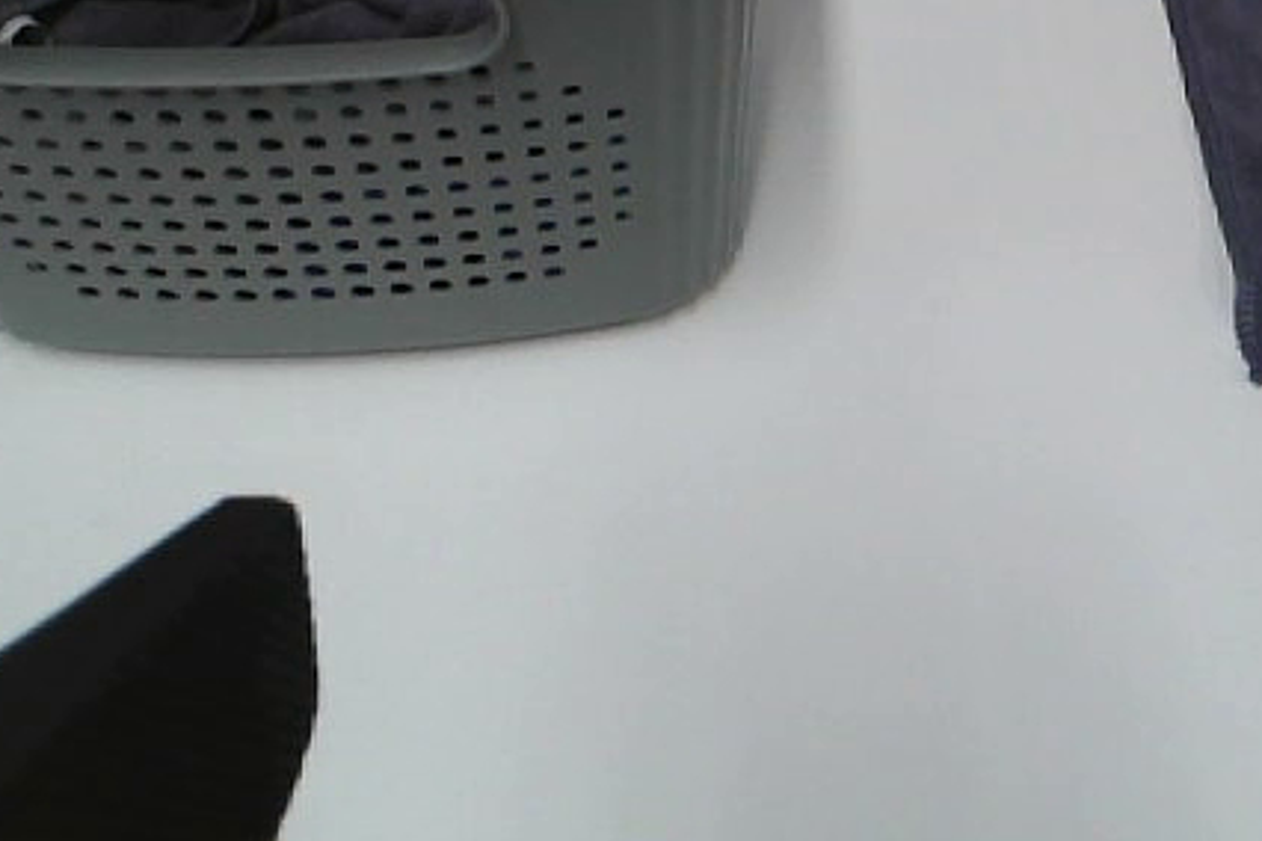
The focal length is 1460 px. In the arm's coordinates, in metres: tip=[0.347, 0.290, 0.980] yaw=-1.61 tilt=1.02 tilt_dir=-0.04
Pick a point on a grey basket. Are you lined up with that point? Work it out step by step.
Grey basket: at (534, 173)
Going straight down, the gripper lands: below the picture
Gap right in the picture ≈ -0.063 m
Gap up in the picture ≈ 0.188 m
Picture right, in the arm's axes = (cos(yaw), sin(yaw)) = (cos(-1.61), sin(-1.61)) = (-0.039, -0.999)
Picture up, in the arm's axes = (-sin(yaw), cos(yaw)) = (0.999, -0.039)
Move = gap right · picture right + gap up · picture up = -0.063 · (-0.039, -0.999) + 0.188 · (0.999, -0.039) = (0.190, 0.056) m
New position = tip + move = (0.347, 0.290) + (0.190, 0.056) = (0.537, 0.346) m
Distance to move = √(0.190² + 0.056²) = 0.198 m
Lined up (within 0.02 m)? 0.198 ≥ 0.02, so no
